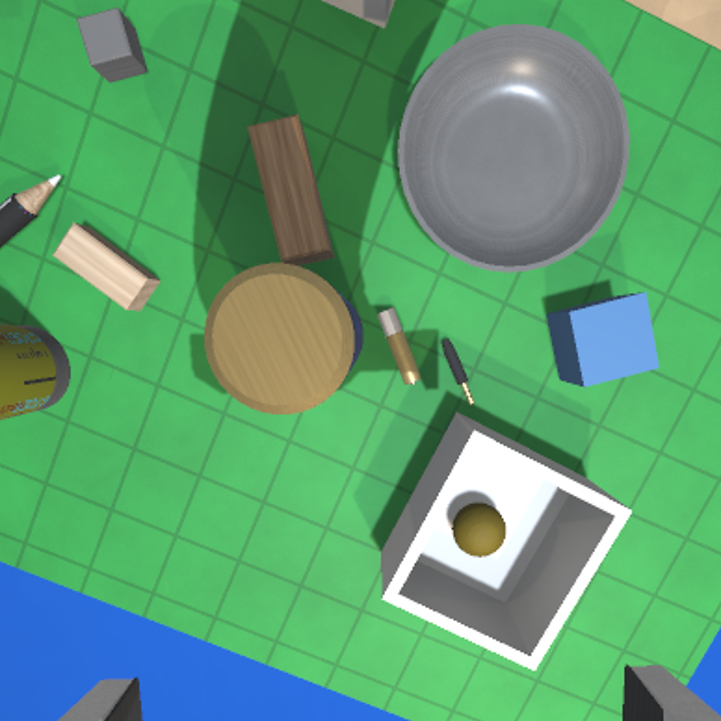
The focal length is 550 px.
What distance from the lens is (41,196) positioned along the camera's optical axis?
318 mm

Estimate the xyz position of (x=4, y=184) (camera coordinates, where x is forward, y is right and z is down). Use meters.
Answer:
(0.328, -0.198, -0.096)

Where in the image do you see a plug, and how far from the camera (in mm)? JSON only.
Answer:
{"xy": [458, 368], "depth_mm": 318}

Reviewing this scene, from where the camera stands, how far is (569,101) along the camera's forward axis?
30.7cm

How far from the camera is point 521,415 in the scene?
32.5cm

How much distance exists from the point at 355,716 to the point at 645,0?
1.20 meters

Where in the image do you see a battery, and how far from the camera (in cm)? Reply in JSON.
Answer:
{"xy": [398, 346], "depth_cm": 31.5}

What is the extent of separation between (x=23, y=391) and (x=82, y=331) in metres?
0.05

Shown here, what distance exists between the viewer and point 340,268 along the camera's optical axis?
324mm

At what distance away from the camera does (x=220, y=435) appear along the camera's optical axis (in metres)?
0.33

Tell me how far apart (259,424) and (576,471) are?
0.643ft

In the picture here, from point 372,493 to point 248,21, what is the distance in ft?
0.89

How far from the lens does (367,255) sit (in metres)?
0.32

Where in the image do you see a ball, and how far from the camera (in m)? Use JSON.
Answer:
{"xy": [478, 530], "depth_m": 0.296}

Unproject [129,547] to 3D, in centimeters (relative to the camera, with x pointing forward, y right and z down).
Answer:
(33.8, -14.4, 11.7)

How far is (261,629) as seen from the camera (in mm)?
338

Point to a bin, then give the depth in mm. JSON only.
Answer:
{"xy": [534, 552], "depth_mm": 327}

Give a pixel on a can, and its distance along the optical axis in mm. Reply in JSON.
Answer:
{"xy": [281, 339], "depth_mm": 193}

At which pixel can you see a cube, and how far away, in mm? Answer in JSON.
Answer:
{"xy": [603, 339], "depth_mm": 282}

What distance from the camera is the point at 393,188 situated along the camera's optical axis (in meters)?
0.32
